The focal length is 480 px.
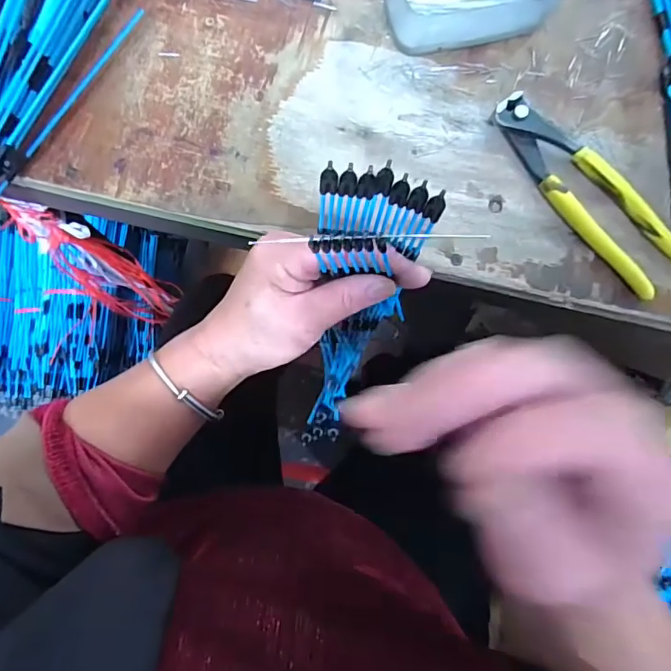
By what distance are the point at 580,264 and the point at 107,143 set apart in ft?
1.121

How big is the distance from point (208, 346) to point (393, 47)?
267mm

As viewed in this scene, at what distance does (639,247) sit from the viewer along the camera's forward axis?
35.8 cm

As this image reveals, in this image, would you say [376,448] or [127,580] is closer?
[376,448]

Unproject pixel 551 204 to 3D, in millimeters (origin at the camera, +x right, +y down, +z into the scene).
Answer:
(150, -92, 345)

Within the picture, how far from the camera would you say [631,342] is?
2.880ft

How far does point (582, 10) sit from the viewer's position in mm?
379

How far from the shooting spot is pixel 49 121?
31.5cm

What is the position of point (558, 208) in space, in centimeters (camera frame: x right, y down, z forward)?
(15.4, -8.9, 34.3)

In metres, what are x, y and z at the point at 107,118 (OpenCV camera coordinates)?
(-0.163, -0.155, 0.327)

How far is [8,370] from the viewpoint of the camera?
29.93 inches

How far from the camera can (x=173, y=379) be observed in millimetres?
264

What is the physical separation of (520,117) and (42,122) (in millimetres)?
333

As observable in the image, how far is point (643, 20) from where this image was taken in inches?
15.09

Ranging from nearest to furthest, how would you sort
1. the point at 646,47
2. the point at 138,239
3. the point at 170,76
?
the point at 170,76 < the point at 646,47 < the point at 138,239

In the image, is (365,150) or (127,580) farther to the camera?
(365,150)

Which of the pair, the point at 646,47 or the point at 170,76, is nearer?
the point at 170,76

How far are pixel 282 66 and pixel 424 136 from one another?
0.117 metres

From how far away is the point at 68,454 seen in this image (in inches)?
9.59

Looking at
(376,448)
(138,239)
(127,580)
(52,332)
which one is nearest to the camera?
(376,448)

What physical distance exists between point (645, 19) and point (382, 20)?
20.5cm

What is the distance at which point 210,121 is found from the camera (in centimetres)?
33.4

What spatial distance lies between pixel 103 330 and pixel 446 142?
0.553 metres
